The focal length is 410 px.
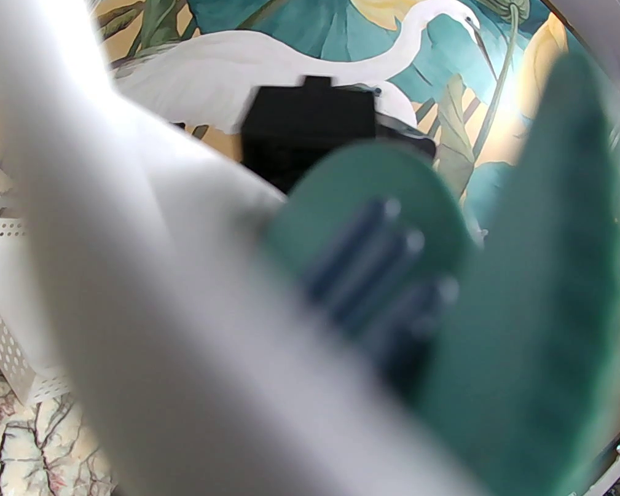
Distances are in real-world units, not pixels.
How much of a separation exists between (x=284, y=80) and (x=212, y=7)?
193 mm

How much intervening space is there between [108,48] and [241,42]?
0.850 feet

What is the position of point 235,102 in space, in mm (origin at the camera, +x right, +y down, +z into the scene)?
(-130, -253, 677)

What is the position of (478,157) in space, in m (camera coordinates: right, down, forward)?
(0.323, -0.166, 0.719)

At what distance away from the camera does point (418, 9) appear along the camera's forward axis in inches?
24.95

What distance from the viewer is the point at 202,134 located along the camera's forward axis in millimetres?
692

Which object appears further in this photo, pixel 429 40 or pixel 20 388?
pixel 429 40

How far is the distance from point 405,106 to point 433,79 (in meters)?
0.076

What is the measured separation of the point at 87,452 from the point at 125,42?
67.3 centimetres

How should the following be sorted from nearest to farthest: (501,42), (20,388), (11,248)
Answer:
(20,388) < (11,248) < (501,42)

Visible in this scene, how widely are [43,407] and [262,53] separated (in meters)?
0.637

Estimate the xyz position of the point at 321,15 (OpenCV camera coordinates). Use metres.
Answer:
(0.024, -0.404, 0.635)

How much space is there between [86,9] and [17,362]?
0.635 meters

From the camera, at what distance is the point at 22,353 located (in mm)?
311

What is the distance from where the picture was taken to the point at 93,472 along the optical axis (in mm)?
335

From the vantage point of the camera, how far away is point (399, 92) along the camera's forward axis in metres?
0.680

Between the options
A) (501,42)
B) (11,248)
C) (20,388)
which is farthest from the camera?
(501,42)

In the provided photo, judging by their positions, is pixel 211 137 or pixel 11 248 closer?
pixel 11 248

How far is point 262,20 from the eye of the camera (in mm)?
634

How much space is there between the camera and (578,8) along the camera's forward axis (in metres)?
1.786

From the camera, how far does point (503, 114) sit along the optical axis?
694 millimetres

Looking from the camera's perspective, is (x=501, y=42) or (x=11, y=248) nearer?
(x=11, y=248)

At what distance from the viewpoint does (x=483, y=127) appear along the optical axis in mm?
702
